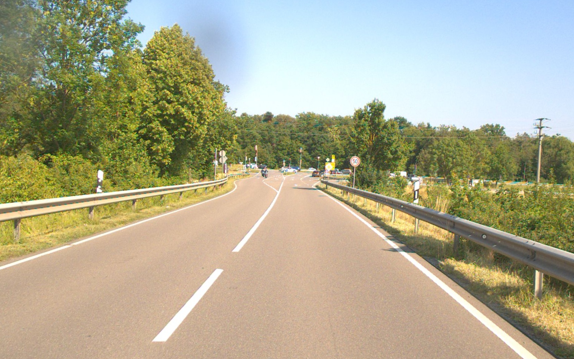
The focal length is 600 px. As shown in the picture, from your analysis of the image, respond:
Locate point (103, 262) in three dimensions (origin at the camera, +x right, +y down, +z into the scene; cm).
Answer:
(-298, 128, 1003)

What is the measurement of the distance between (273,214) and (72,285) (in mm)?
13699

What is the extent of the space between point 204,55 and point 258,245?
2827 cm

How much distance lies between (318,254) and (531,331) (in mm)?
5628

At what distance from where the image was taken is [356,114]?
161 feet

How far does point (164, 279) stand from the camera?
852 centimetres

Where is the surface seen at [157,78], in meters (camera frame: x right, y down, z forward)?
(-7.62, -5.66, 35.99)

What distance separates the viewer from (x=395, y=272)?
9.24 meters

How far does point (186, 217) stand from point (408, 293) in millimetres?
12633

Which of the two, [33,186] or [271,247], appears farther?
[33,186]

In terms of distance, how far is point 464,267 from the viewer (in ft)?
31.8

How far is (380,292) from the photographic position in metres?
7.68

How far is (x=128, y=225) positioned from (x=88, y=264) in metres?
6.37

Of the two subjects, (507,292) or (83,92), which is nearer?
(507,292)

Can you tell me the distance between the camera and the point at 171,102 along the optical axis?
1460 inches

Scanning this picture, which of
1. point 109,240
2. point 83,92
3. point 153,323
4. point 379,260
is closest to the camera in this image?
point 153,323

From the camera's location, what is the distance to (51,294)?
24.6 feet

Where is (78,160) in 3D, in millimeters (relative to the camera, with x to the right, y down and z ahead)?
(-7872, -689, 23229)

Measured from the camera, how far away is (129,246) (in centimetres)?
1209

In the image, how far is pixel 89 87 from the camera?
2192cm

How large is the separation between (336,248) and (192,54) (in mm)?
28898

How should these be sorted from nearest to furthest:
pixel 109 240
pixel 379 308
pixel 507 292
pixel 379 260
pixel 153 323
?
pixel 153 323 → pixel 379 308 → pixel 507 292 → pixel 379 260 → pixel 109 240

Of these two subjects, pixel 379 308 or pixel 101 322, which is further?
pixel 379 308
